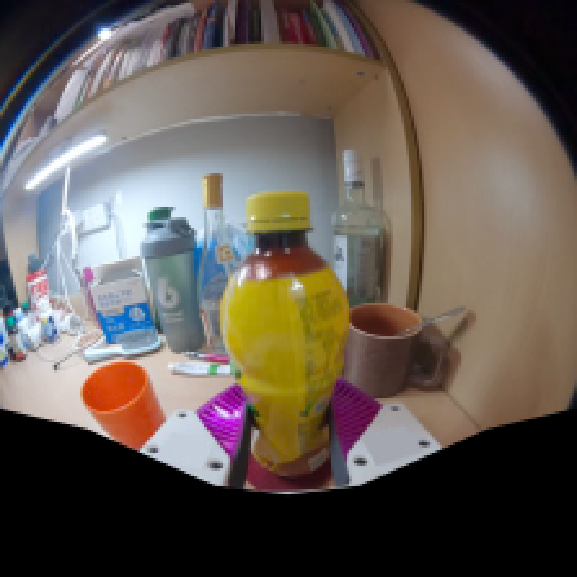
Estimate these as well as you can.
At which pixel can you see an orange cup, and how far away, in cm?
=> [120, 399], 16.6 centimeters
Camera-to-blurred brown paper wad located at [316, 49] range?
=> not in view
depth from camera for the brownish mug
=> 20.5 centimeters
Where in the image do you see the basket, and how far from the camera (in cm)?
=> no basket visible
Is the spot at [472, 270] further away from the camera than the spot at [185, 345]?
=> no
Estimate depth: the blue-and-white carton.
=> 34.6 centimeters
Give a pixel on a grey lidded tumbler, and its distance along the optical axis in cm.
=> [172, 283], 31.1 centimeters
